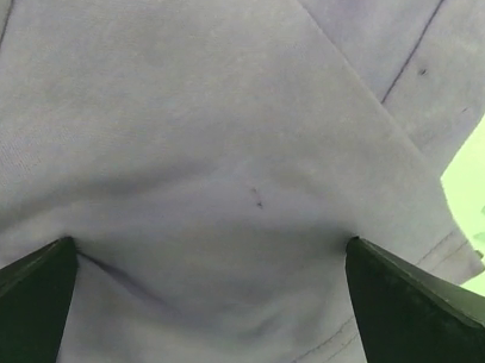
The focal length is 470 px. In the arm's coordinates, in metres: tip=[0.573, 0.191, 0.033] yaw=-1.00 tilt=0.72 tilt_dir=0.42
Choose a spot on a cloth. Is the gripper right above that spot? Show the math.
Cloth: at (180, 75)
Where the gripper would land: (208, 245)
Offset right in the picture ~ -0.009 m
Offset up in the picture ~ 0.052 m
Picture right, in the arm's axes = (cos(yaw), sin(yaw)) = (cos(-1.00), sin(-1.00)) = (0.540, -0.841)
Picture up, in the arm's axes = (-sin(yaw), cos(yaw)) = (0.841, 0.540)
Move = offset right * picture right + offset up * picture up = -0.009 * (0.540, -0.841) + 0.052 * (0.841, 0.540) = (0.039, 0.036) m
Target = tip + move = (0.573, 0.191) + (0.039, 0.036) = (0.612, 0.227) m
Length of the move = sqrt(0.039**2 + 0.036**2) = 0.053 m
Lined up (within 0.02 m)? 0.053 >= 0.02, so no
